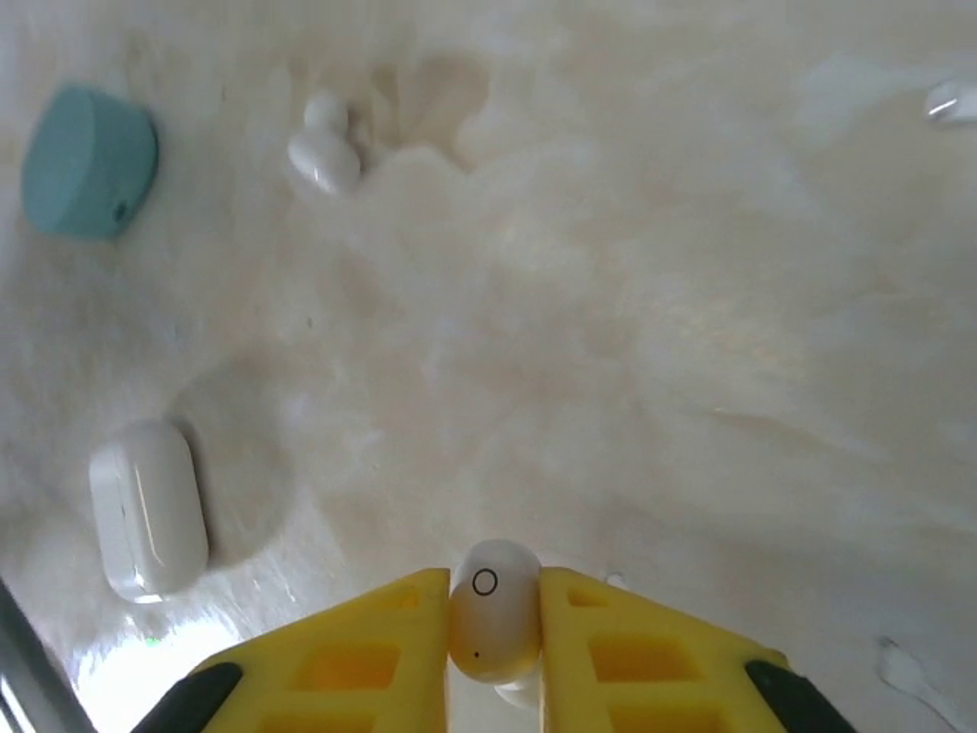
Query: Where in the image can you see the closed light-blue case? If it isn't there, say 'none'.
Result: (89,161)
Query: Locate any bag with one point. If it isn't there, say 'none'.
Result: none
Query: Locate a closed white case and estimate the distance from the camera (cm). If it isn't there, say 'none'.
Result: (148,509), 19.3 cm
